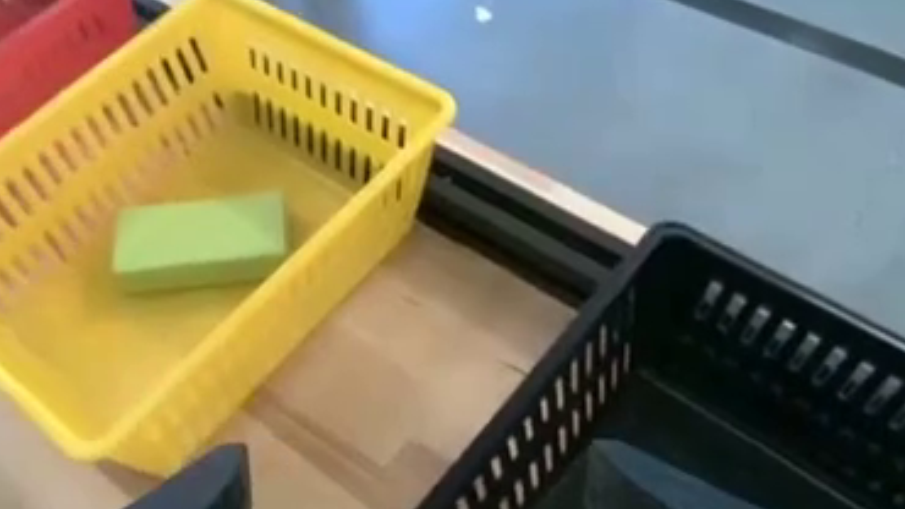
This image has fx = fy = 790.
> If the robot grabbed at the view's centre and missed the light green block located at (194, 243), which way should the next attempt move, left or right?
left
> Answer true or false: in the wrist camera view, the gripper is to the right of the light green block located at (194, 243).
true
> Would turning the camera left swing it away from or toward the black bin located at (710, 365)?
away from
